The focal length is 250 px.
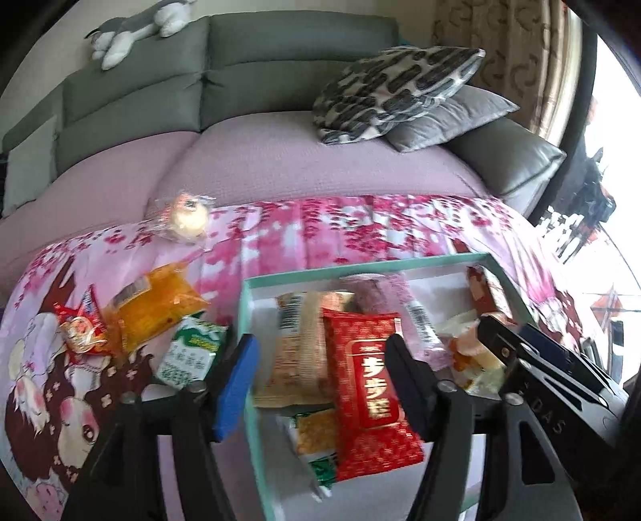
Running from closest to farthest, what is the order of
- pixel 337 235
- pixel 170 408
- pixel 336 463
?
pixel 170 408 < pixel 336 463 < pixel 337 235

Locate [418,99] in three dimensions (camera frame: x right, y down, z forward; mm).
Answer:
(200, -356, 373)

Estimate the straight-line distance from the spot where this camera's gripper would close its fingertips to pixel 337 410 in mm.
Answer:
48

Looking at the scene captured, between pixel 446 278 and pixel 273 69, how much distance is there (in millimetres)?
868

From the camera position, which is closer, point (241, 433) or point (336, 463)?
point (336, 463)

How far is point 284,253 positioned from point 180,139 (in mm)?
693

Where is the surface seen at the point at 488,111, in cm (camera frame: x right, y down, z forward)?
(43.3, -41.9, 40.9)

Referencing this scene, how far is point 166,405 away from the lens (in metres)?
0.06

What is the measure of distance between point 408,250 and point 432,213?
11.1cm

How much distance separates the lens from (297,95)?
0.68 m

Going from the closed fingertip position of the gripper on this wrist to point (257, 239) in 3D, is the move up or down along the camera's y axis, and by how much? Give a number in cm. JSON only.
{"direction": "up", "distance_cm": 7.8}

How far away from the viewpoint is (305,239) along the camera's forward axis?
0.29 m

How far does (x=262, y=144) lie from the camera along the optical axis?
45.4 cm

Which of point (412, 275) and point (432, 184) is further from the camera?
point (432, 184)

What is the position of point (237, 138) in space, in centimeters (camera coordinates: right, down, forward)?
(-19.3, -32.2, 49.3)

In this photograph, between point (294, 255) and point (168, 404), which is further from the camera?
point (294, 255)

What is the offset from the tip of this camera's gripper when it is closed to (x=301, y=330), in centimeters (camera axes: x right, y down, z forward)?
(-1.3, 0.3, 3.7)

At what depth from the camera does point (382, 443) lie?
0.12 metres

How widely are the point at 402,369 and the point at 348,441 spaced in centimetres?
6.7

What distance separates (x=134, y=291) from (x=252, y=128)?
1.788 feet

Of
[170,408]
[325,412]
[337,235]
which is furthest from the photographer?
[337,235]

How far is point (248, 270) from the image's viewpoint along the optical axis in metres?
0.25

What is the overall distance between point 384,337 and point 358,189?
0.921 feet

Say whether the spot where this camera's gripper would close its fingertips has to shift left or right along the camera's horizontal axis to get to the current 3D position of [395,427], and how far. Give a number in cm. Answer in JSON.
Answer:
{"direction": "right", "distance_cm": 4.7}

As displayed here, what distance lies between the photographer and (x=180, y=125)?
0.66 m

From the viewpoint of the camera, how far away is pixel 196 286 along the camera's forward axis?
23.5 cm

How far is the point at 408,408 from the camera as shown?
77 millimetres
